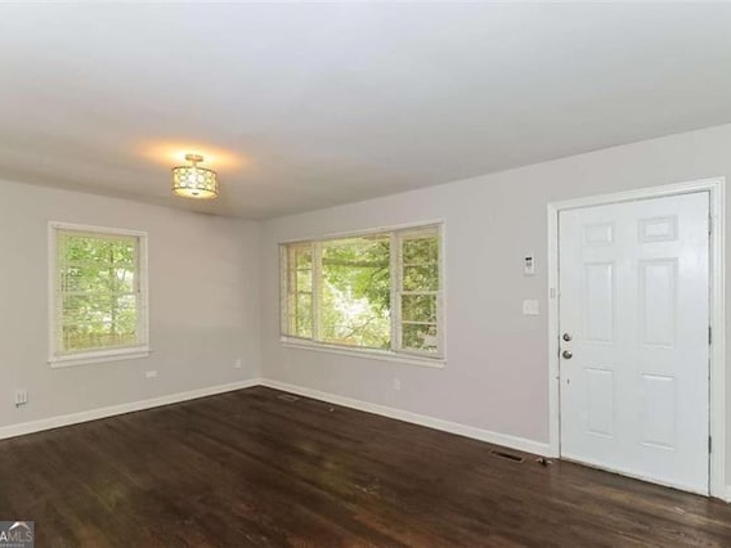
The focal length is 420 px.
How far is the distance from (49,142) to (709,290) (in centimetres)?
469

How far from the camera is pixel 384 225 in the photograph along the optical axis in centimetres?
482

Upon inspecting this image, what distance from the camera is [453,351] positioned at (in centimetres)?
421

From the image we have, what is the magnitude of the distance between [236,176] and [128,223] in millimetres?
1957

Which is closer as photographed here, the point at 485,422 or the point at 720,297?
the point at 720,297

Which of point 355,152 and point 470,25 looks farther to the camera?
point 355,152

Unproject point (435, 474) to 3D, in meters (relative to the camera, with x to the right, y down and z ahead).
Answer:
(0.54, 1.54, 3.24)

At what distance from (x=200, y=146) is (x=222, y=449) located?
2.59 metres

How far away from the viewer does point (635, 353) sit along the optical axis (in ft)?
10.4

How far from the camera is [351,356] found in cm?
516

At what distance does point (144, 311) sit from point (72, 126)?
2.94 metres

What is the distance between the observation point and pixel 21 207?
167 inches

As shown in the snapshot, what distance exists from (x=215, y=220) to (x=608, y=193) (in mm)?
4757

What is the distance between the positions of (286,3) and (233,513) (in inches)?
111

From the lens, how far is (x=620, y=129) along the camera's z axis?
285 cm

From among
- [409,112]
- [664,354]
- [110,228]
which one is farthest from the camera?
[110,228]

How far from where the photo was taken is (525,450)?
366cm

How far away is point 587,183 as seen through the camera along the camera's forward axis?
11.1 feet

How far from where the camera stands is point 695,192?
2.92 metres

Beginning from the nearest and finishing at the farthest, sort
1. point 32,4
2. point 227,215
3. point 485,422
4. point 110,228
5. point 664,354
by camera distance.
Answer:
point 32,4 < point 664,354 < point 485,422 < point 110,228 < point 227,215

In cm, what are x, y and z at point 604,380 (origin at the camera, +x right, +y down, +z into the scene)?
(187, 83, 331)

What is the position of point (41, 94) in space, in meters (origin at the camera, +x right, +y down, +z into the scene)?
(-1.72, -0.96, 2.25)
